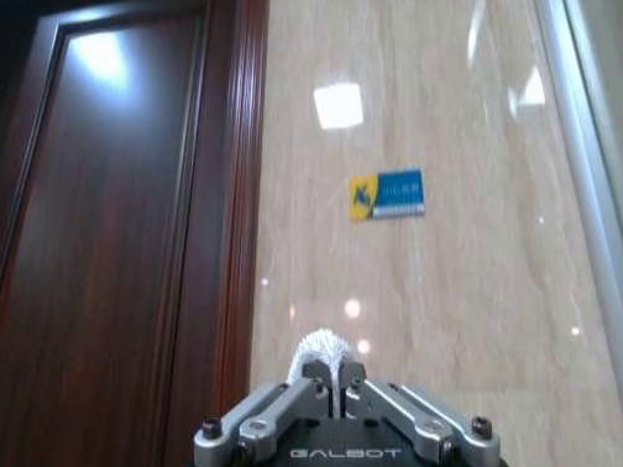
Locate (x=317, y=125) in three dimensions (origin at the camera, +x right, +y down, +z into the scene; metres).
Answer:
(0.012, -0.144, 0.711)

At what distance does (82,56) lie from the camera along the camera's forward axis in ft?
3.343

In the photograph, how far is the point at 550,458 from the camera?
0.481 meters

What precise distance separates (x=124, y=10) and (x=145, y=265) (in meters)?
0.540

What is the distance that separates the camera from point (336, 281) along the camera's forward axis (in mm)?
610

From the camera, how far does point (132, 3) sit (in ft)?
3.371

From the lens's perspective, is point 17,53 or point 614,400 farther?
point 17,53

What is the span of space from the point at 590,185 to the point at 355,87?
0.385 meters

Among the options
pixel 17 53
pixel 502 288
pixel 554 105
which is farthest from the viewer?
pixel 17 53

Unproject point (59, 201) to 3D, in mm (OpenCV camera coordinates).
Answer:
(-576, -54, 914)

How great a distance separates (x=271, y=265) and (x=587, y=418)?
456mm

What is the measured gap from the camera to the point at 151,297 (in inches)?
31.23

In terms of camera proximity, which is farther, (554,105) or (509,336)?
(554,105)

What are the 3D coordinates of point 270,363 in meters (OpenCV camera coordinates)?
(-0.060, 0.146, 0.594)

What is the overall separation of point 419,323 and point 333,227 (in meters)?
0.174

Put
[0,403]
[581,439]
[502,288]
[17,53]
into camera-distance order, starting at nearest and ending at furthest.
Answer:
[581,439] < [502,288] < [0,403] < [17,53]

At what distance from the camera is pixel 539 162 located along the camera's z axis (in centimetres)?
60.2

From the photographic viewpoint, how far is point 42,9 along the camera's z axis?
1086 mm

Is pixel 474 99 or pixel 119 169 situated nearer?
pixel 474 99

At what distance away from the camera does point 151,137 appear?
90.6 centimetres

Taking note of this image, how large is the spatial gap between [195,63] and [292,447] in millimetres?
926

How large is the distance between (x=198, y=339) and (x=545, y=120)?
0.655m

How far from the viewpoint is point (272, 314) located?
24.30 inches
